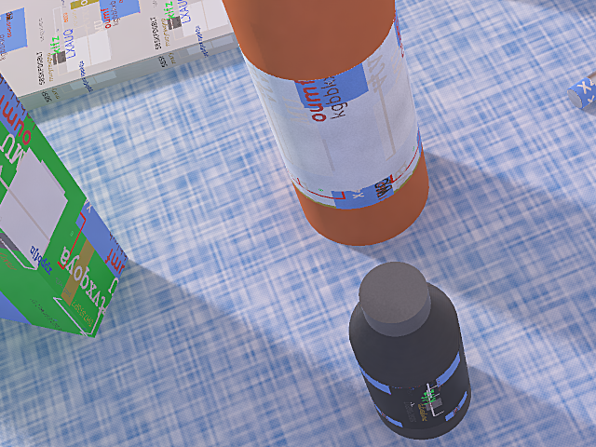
The depth of the bottle @ (410, 352) is 0.47 metres.
The actual distance between the spot at pixel (88, 209) and the bottle @ (410, 352) is close to 0.21 metres.
Measured in 3D, the distance from the spot at pixel (37, 357) to the spot at pixel (245, 88) is 0.21 metres.
The spot at pixel (245, 88) is more remote from the camera than the spot at pixel (341, 88) by 0.20 metres.
